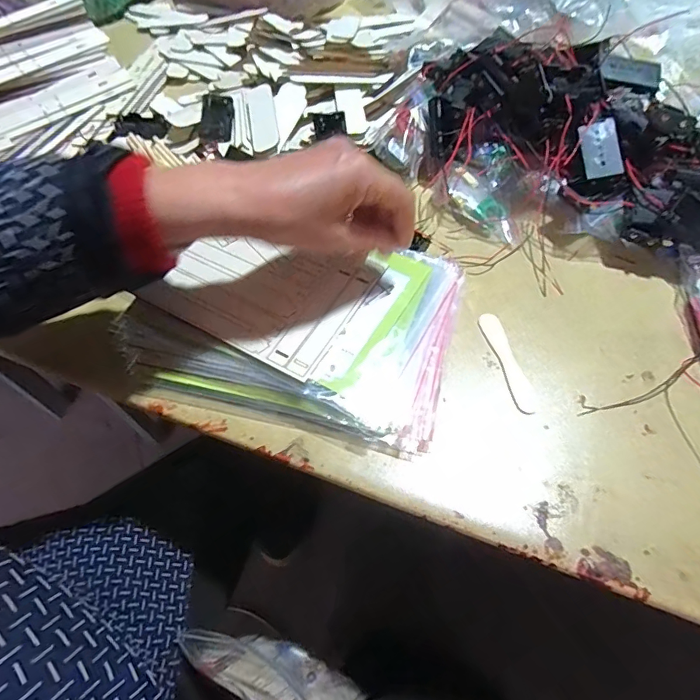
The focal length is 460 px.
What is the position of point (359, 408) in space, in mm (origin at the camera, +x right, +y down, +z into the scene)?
(6, 40, 319)

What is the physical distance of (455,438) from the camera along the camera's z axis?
0.34 m

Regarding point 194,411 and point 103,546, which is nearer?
point 194,411

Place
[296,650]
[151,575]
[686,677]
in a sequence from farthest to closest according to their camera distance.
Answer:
1. [686,677]
2. [296,650]
3. [151,575]

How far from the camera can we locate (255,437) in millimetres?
338

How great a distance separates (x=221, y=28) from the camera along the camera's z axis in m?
0.64

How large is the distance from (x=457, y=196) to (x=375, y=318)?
18.1 cm

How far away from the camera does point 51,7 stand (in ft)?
1.76

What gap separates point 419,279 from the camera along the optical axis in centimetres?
37.8

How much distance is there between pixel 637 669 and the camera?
3.352ft

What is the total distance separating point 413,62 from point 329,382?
41.5 cm

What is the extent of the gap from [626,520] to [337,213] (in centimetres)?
27.5

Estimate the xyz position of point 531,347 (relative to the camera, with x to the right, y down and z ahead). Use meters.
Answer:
(0.148, -0.002, 0.374)

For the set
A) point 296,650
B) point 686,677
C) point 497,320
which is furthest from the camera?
point 686,677

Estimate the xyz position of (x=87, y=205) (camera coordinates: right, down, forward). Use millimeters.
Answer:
(-146, -80, 256)

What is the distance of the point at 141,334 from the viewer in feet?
1.16

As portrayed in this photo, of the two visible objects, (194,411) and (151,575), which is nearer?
(194,411)

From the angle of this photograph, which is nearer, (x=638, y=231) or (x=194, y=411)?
(x=194, y=411)

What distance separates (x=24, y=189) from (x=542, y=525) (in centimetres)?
37.0

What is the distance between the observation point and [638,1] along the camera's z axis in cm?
48.5

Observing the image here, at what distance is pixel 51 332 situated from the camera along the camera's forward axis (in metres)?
0.38

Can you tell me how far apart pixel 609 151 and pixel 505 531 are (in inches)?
13.43

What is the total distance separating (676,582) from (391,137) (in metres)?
0.43
